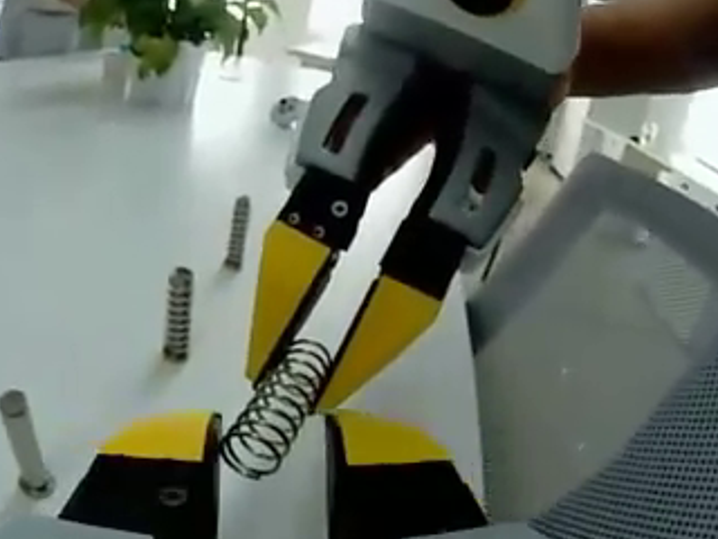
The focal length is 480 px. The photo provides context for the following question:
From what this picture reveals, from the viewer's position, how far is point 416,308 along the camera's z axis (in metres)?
0.141

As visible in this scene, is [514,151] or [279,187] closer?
[514,151]

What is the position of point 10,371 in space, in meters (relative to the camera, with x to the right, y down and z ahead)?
(-0.182, 0.063, 0.201)

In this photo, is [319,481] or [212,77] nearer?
[319,481]

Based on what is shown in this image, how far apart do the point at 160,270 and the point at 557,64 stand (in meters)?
0.296

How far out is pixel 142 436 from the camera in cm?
8.7

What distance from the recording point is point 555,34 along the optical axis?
0.130m

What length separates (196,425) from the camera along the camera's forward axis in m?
0.096

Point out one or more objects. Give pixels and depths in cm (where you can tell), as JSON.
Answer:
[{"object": "spring", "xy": [277, 407], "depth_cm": 13.3}, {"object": "mesh chair", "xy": [698, 403]}]

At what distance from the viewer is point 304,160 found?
0.497 feet

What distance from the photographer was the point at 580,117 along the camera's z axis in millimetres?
4352

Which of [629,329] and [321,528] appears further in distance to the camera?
[629,329]

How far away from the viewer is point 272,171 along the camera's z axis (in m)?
0.589

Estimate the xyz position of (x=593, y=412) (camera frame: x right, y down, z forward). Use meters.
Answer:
(0.139, 0.087, 0.248)

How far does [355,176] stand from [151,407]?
0.161 metres

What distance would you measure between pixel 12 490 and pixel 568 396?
0.997 feet

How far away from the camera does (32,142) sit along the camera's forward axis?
0.492 meters
